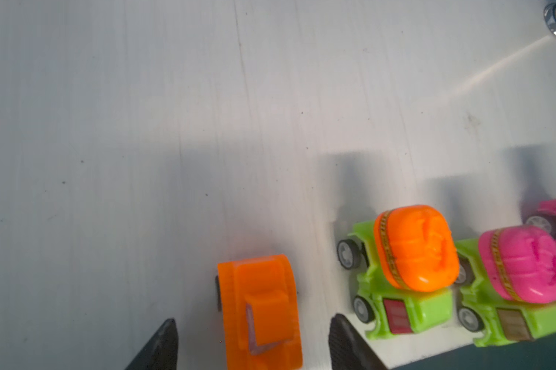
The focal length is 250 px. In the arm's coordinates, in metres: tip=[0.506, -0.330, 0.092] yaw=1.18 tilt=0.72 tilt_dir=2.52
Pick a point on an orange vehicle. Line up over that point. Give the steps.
Orange vehicle: at (259, 310)
Going straight down, the gripper lands at: (249, 329)
Error right in the image ≈ -0.001 m
Error up in the image ≈ 0.010 m
Image right, in the arm's axes = (cos(yaw), sin(yaw)) = (cos(1.18), sin(1.18)) = (0.381, 0.925)
Image up, in the arm's axes = (-sin(yaw), cos(yaw)) = (-0.925, 0.381)
Move = error right × image right + error up × image up = -0.001 × (0.381, 0.925) + 0.010 × (-0.925, 0.381) = (-0.010, 0.003) m
Goal = tip + move = (0.506, -0.330) + (-0.010, 0.003) = (0.496, -0.327) m
Distance to move = √((-0.010)² + 0.003²) = 0.010 m
Already lined up (within 0.02 m)? 0.010 < 0.02, so yes
